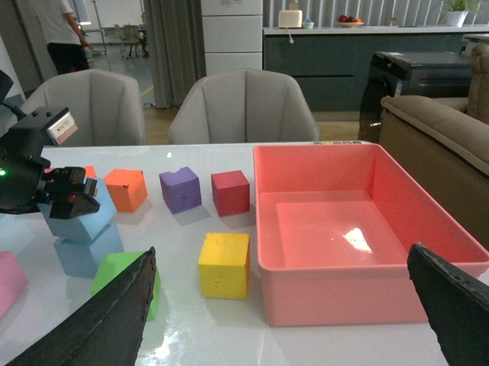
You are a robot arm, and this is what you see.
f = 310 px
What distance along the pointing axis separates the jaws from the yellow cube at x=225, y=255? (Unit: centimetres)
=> approximately 21.6 centimetres
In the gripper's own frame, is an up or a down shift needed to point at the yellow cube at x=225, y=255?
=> down
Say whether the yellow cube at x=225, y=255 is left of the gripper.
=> yes
